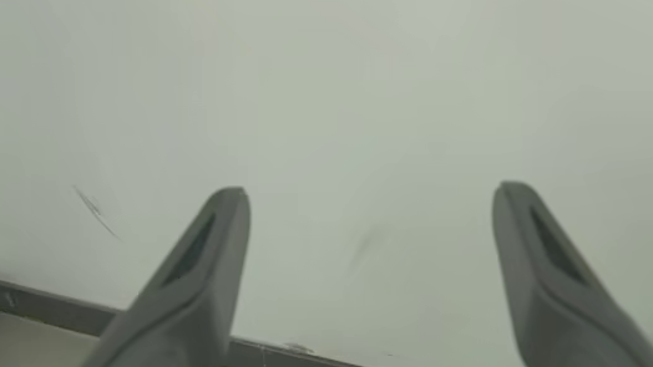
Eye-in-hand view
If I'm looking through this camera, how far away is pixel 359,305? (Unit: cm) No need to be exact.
about 53 cm
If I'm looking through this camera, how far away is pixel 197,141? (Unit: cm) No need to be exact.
about 49 cm
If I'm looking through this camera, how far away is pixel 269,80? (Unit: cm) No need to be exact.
about 44 cm
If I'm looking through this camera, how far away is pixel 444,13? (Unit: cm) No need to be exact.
about 37 cm
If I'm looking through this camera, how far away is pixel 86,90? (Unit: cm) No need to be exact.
about 50 cm
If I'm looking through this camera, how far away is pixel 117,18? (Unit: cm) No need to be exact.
about 45 cm
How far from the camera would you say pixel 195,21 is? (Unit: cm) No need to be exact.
about 43 cm
